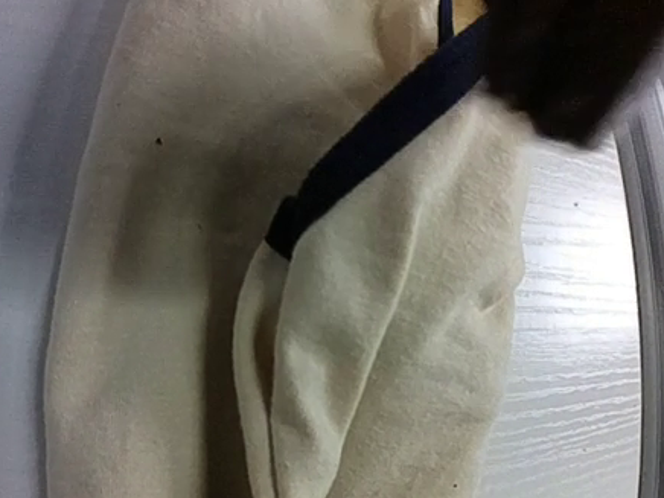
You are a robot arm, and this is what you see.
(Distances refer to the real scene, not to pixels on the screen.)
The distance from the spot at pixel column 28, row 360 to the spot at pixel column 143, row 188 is 0.038 metres.
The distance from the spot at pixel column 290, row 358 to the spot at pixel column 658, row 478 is 0.172 metres.
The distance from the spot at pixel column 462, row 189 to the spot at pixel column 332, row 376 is 0.052 metres.
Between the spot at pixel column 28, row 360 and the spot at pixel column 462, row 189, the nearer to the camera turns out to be the spot at pixel column 28, row 360.
